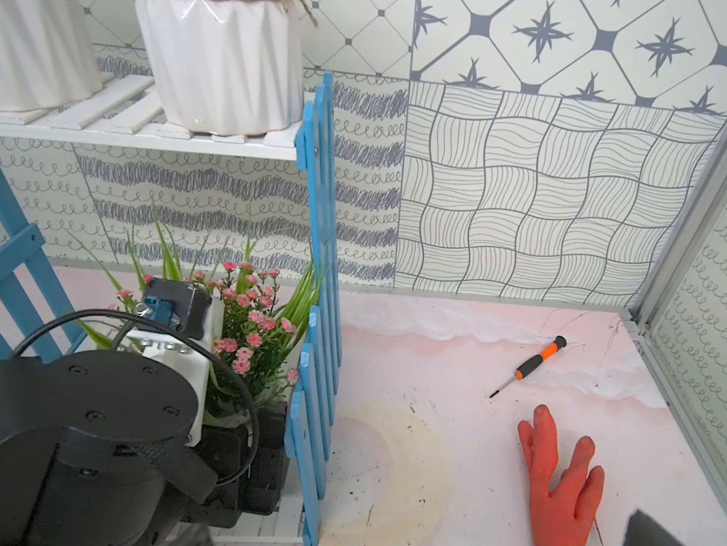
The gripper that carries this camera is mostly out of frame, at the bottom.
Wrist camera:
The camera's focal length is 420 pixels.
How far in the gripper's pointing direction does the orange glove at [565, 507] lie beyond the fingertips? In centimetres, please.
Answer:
19.4
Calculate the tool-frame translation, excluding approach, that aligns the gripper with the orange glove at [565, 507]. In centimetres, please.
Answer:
right by 13.3, then down by 22.5
